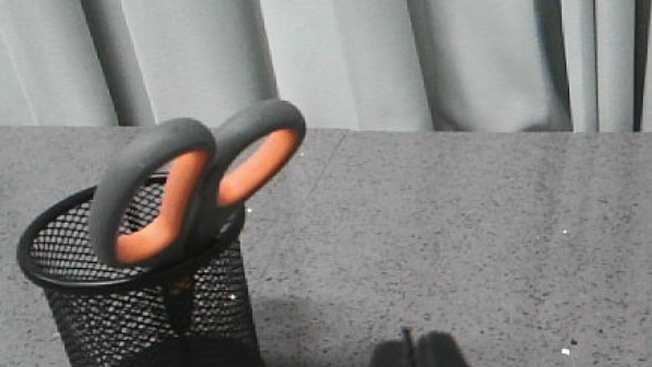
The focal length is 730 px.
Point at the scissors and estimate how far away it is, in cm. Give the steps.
Location: (203, 197)
Edge pixels: (104, 262), (251, 105)
Apparent span = sqrt((251 - 104)^2 + (262 - 105)^2) = 215 px
Real span: about 7.0 cm
Distance from the camera = focal length * real span / apparent span = 730 * 7.0 / 215 = 23.8 cm
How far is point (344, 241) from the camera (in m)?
0.462
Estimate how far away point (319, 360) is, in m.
0.366
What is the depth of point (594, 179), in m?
0.508
